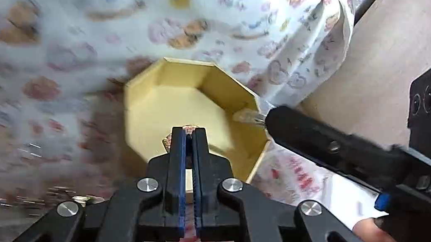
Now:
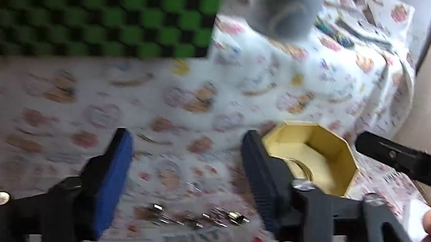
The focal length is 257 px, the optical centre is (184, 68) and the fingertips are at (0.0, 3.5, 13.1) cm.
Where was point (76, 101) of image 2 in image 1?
out of view
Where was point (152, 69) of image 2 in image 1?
out of view
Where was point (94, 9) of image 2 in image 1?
out of view
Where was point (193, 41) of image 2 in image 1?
out of view
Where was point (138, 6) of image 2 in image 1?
out of view
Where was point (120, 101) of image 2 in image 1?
out of view
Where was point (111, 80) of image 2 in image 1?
out of view
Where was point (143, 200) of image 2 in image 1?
out of view
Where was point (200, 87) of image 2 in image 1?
[14, 5]
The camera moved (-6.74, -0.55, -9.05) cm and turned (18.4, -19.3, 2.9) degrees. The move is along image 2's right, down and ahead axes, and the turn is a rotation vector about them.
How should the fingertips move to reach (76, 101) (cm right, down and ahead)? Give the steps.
In image 1: out of view, so can't triangulate
Estimated depth ≈ 22.1 cm
Right of the camera ≈ -9.9 cm
Down from the camera ≈ 3.0 cm
Offset = (right, down, depth) - fingertips = (-9.9, 3.0, 22.1) - (0.0, 3.5, 13.1) = (-9.9, -0.5, 9.0) cm
Would closing now pinch that exact spot? no
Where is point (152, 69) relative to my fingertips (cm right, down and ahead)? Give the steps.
In image 1: out of view, so can't triangulate
Estimated depth ≈ 21.8 cm
Right of the camera = (x - centre x) · depth / focal length = (152 - 184) · 21.8 / 257 = -2.7 cm
Down from the camera = (y - centre y) · depth / focal length = (69 - 68) · 21.8 / 257 = 0.1 cm
Offset = (right, down, depth) - fingertips = (-2.7, 0.1, 21.8) - (0.0, 3.5, 13.1) = (-2.7, -3.4, 8.7) cm
Would closing now pinch that exact spot? no
